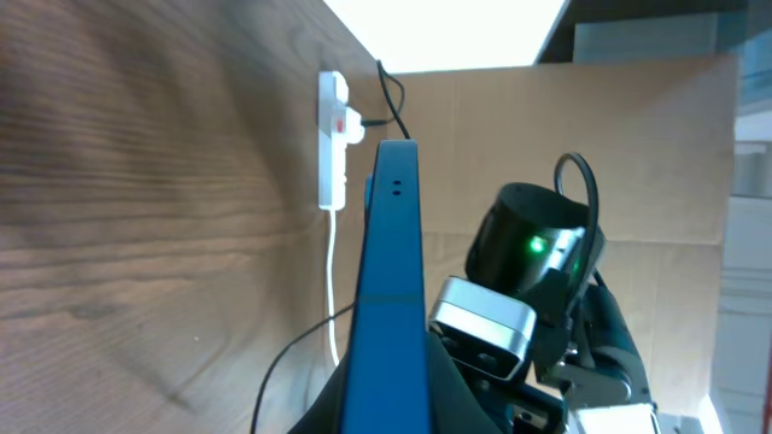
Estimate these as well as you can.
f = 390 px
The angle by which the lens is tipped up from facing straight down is 78 degrees.
